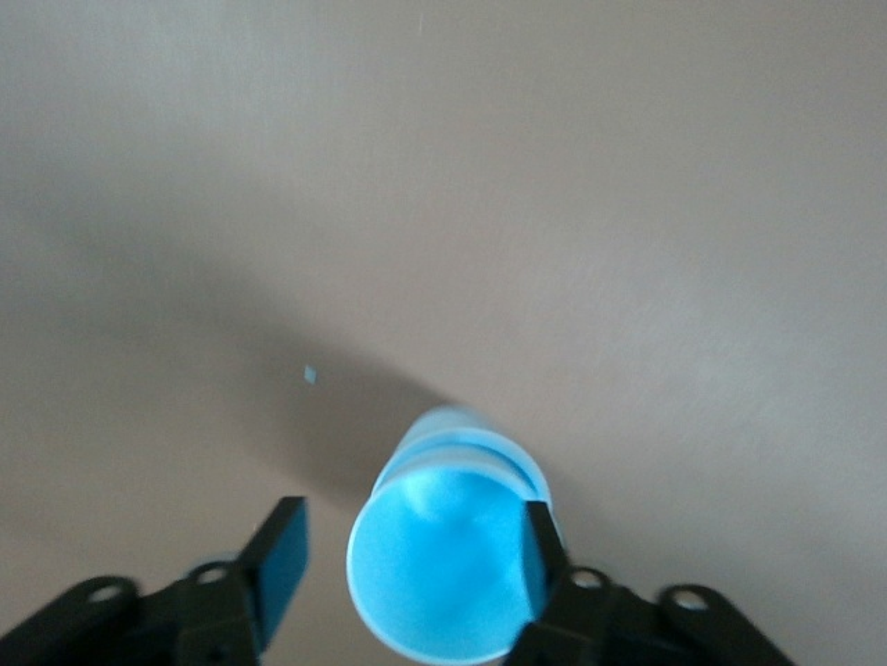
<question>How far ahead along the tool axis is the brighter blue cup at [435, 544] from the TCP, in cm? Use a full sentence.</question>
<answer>Ignoring sideways offset, the brighter blue cup at [435, 544] is ahead of the fingertips along the approach axis by 8.9 centimeters.</answer>
